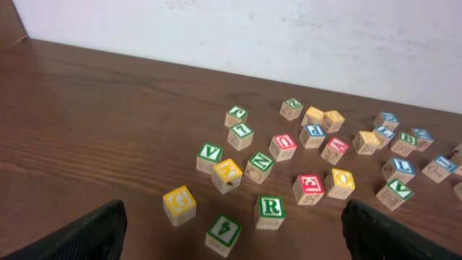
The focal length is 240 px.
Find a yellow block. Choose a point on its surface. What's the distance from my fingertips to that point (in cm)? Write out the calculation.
Where the fingertips would meet: at (230, 213), depth: about 9.5 cm
Yellow block: at (178, 198), depth: about 27.8 cm
Ahead = object depth - fingertip depth = 27.8 - 9.5 = 18.3 cm
Right of the fingertips: about -6.3 cm
Down from the fingertips: about 4.8 cm
Straight-line distance = sqrt(ahead^2 + right^2 + down^2) = sqrt(18.3^2 + (-6.3)^2 + 4.8^2) = 19.9 cm
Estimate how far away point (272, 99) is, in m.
0.51
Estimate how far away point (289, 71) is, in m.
0.56
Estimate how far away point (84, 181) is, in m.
0.31
